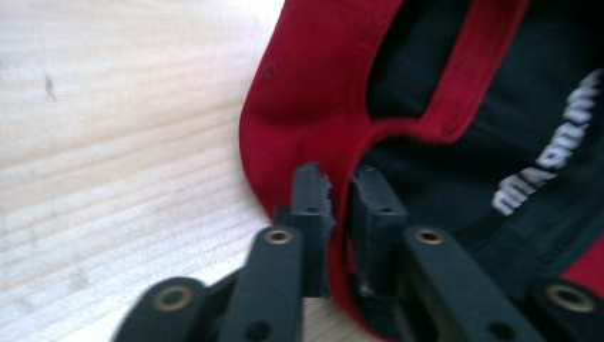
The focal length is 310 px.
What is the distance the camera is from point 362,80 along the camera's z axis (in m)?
0.102

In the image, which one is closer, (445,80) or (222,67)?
(445,80)

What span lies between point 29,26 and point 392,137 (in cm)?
20.0

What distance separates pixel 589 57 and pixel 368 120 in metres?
0.087

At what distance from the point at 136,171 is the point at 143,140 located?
1.7cm

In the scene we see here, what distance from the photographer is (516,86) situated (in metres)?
0.112

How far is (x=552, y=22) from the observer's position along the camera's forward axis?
10.6 cm

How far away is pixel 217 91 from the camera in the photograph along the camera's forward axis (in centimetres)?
17.0

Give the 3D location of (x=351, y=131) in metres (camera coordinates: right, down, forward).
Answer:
(0.016, -0.013, 0.104)

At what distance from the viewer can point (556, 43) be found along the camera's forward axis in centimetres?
10.9

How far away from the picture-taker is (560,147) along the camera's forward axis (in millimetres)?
123

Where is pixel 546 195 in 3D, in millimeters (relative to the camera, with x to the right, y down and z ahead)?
(103, 10, 129)

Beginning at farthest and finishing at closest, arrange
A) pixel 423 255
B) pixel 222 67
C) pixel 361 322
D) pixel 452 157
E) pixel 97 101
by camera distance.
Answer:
pixel 222 67
pixel 97 101
pixel 452 157
pixel 361 322
pixel 423 255

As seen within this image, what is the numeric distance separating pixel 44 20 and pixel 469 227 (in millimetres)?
246

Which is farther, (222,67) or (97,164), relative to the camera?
(222,67)

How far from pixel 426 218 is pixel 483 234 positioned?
2.5cm

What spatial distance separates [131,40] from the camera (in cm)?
17.6

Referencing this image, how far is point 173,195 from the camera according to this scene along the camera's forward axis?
13.6cm

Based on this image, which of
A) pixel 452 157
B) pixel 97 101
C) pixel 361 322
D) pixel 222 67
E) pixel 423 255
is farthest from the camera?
pixel 222 67

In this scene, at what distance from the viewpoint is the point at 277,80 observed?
0.121 metres

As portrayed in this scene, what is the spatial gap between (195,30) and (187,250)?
0.137 m

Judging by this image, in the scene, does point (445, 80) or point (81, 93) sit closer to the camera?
point (445, 80)

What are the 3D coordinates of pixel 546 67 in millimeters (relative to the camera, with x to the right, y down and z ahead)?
(89, -38, 112)
